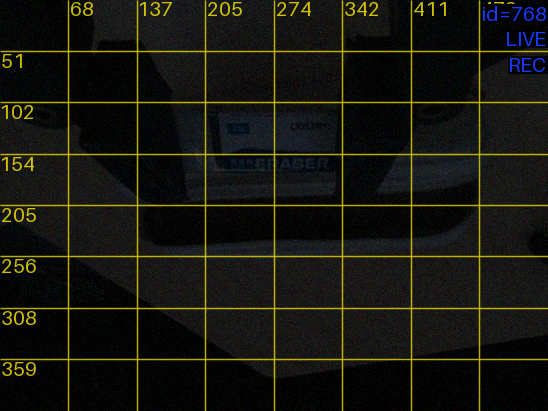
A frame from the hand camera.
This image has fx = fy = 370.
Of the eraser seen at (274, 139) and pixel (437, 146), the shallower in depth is the eraser seen at (274, 139).
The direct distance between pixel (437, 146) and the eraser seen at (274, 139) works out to 102 millimetres.
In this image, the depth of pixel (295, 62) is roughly 244 millimetres.
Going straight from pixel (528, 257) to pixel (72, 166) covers 437 millimetres.
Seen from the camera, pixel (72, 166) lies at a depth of 342 millimetres.
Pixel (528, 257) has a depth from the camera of 349 millimetres.
